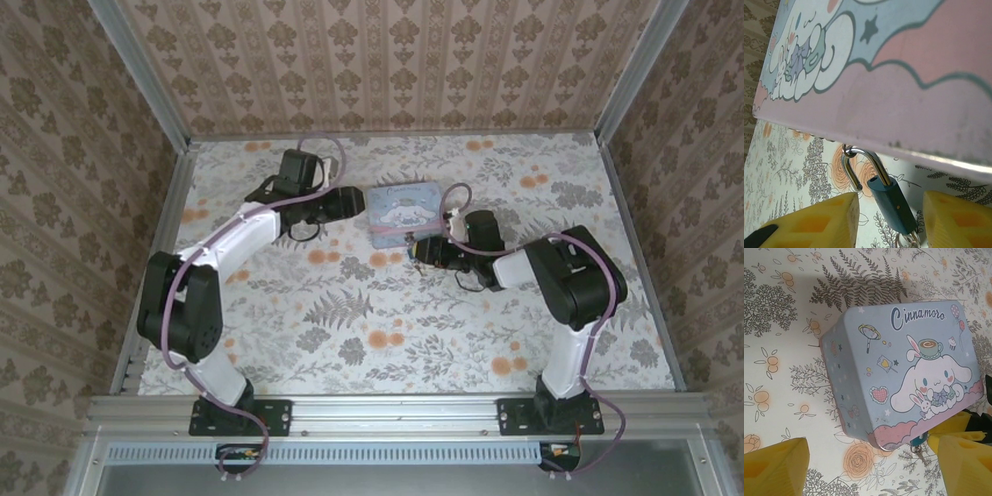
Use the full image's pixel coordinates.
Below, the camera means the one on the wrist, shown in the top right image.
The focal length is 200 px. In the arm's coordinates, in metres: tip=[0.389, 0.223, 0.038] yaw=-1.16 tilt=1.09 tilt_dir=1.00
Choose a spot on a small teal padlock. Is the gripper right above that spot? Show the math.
Small teal padlock: at (893, 207)
Spot straight below the gripper: (891, 200)
Gap right in the image ≈ 0.002 m
Gap up in the image ≈ -0.003 m
Image right, in the arm's axes = (cos(yaw), sin(yaw)) = (cos(-1.16), sin(-1.16)) = (0.399, -0.917)
Image up, in the arm's axes = (-sin(yaw), cos(yaw)) = (0.917, 0.399)
Move = gap right * image right + gap up * image up = 0.002 * (0.399, -0.917) + (-0.003) * (0.917, 0.399) = (-0.002, -0.003) m
Goal = tip + move = (0.389, 0.223) + (-0.002, -0.003) = (0.387, 0.220) m
Length of the move = sqrt((-0.002)^2 + (-0.003)^2) = 0.004 m
Lined up (within 0.02 m)? 0.004 < 0.02, so yes
